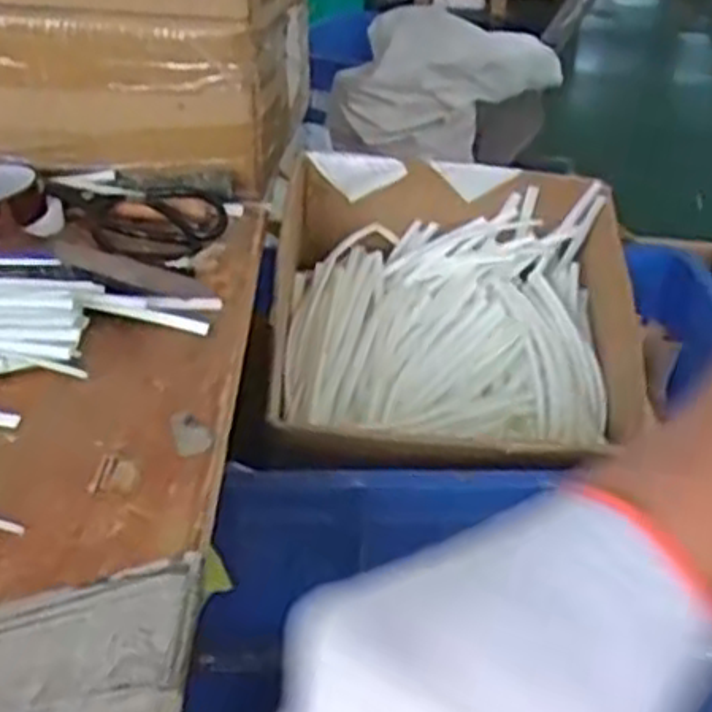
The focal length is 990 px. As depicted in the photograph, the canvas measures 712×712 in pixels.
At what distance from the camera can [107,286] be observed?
789 mm

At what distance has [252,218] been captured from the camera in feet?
3.321

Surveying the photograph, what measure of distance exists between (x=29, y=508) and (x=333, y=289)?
1.667ft

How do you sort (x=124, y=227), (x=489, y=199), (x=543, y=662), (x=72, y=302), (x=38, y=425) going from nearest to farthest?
(x=543, y=662) < (x=38, y=425) < (x=72, y=302) < (x=124, y=227) < (x=489, y=199)

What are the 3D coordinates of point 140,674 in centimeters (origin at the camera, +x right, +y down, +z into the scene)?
(-10.2, 15.1, 48.0)

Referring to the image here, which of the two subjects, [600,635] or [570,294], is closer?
[600,635]

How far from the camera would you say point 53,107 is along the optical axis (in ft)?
3.381

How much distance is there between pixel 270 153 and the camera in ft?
3.455

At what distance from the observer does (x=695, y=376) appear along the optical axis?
1143mm

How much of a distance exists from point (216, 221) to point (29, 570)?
1.613 ft

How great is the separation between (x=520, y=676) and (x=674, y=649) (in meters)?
0.040

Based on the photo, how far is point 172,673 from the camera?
0.482 metres

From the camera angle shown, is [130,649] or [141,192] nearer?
[130,649]

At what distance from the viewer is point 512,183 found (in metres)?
1.053

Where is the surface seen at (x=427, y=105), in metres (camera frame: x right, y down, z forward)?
(0.204, -0.712, 2.769)

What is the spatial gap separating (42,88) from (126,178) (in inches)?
5.00

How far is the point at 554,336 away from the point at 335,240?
27.3 centimetres

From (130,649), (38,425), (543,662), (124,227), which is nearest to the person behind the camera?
(543,662)

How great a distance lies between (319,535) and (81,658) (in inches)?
12.32

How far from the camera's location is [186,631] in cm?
50.6

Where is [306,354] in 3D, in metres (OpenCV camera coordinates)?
(-0.047, -0.002, 0.967)

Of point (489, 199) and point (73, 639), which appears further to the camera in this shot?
point (489, 199)

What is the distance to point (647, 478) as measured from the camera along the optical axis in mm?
264
